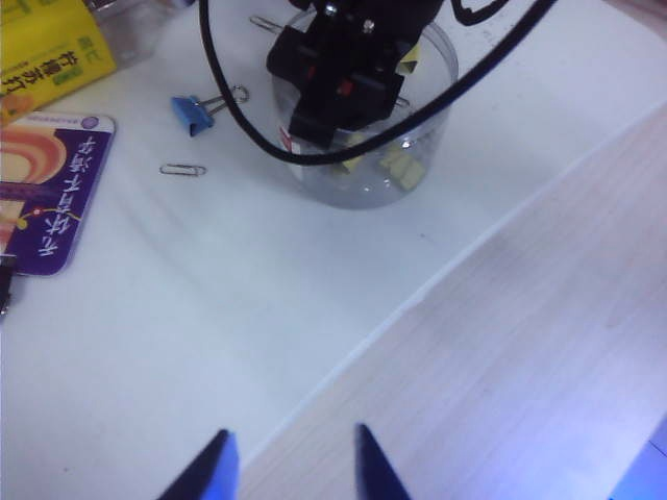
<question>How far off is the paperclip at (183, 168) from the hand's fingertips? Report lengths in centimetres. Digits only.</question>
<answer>23.5</answer>
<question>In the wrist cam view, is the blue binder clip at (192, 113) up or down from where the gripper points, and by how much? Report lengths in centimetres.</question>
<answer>up 1.0</answer>
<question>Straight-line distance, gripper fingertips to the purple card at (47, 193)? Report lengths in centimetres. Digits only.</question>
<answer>25.5</answer>
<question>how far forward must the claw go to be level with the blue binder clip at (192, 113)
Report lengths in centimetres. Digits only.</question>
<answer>24.2</answer>
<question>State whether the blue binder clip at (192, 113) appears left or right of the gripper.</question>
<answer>left</answer>
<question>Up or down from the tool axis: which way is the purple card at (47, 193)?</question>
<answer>down</answer>
